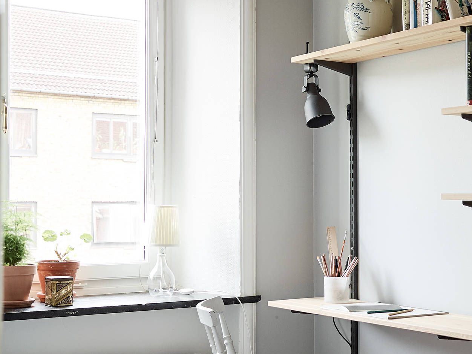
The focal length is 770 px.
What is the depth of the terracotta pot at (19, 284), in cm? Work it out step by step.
Opposite edges: (19, 265), (19, 301)
True size ≈ 13.0 cm
Apparent size = 301 - 265 = 36 px
Distance from the camera = focal length × true size / apparent size = 770 × 13.0 / 36 = 278.1 cm
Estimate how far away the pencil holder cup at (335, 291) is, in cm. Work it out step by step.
Opposite edges: (337, 276), (337, 303)
True size ≈ 10.1 cm
Apparent size = 303 - 276 = 27 px
Distance from the camera = focal length × true size / apparent size = 770 × 10.1 / 27 = 288.0 cm
